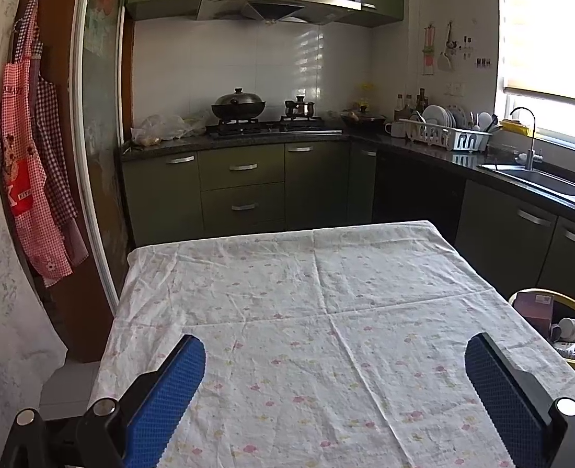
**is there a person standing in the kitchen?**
no, there's nobody in view.

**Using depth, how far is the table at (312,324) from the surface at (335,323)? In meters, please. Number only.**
0.03

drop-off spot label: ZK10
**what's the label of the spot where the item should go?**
ZK10

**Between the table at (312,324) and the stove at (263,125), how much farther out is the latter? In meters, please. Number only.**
1.44

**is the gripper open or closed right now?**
it's open

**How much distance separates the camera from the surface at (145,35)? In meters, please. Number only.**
1.62

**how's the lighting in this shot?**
dim indoors, with a bright window on the right

